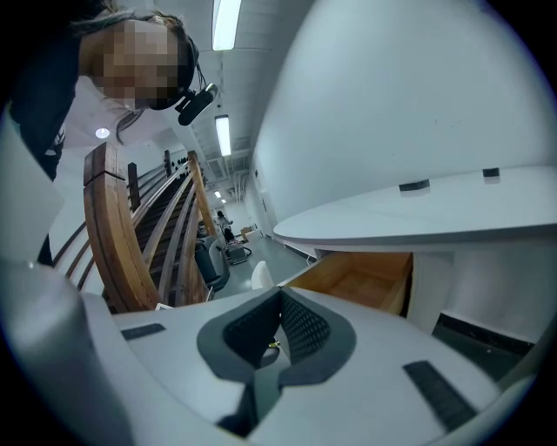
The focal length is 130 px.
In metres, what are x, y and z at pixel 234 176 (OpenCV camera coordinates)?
(-1.569, -1.501, 4.004)

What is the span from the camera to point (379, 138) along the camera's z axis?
1.656ft

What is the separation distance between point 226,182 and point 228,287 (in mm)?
3638

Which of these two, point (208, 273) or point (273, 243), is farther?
point (273, 243)

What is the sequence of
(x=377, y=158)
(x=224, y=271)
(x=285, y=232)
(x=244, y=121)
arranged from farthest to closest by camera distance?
(x=244, y=121), (x=224, y=271), (x=377, y=158), (x=285, y=232)

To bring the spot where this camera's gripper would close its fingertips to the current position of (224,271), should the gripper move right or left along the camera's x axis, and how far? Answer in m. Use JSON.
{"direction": "left", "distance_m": 0.876}

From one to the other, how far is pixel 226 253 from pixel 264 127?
239.1 cm

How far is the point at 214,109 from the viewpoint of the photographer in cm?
157.3

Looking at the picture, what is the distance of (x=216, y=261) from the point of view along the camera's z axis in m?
1.71

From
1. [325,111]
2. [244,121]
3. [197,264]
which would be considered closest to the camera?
[325,111]

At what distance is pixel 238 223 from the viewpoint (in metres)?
4.75

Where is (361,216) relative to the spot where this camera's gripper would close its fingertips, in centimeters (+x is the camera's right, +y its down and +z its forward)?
(13.1, -6.3, 8.4)

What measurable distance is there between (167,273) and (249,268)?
5.023 feet

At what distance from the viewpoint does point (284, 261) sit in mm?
1999

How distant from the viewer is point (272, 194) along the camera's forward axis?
2440 millimetres

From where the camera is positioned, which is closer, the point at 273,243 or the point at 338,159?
the point at 338,159

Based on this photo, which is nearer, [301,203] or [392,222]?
[392,222]

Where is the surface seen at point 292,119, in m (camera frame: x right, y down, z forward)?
(0.097, -1.010, 1.100)

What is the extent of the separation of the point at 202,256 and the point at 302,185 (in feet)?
4.95

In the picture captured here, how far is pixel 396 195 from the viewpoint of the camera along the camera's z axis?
0.864ft

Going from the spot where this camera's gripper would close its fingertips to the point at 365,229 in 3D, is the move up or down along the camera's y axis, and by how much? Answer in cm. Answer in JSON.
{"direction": "up", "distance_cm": 4.5}

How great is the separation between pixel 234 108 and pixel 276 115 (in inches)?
39.08

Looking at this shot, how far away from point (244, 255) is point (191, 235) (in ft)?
3.94

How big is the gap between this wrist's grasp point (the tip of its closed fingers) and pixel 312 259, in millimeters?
1648

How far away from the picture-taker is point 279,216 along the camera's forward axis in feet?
8.04

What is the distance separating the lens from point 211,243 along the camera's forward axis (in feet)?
5.61

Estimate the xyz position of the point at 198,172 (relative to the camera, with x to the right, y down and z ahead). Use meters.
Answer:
(-1.591, -0.942, 2.163)
